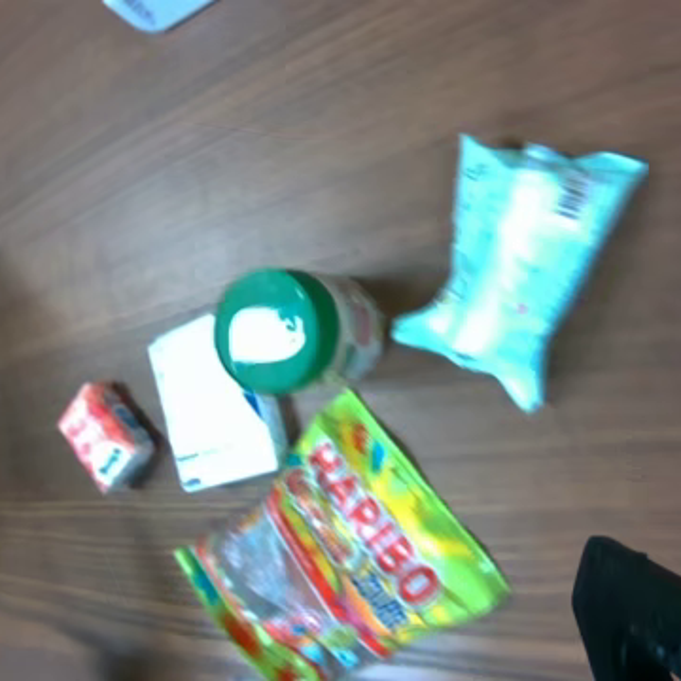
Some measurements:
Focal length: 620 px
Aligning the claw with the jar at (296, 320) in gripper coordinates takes 0.6 centimeters to the right and 4.7 centimeters down.
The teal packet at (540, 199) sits 25.1 centimeters from the gripper's fingertips.
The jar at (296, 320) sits 21.4 centimeters from the gripper's fingertips.
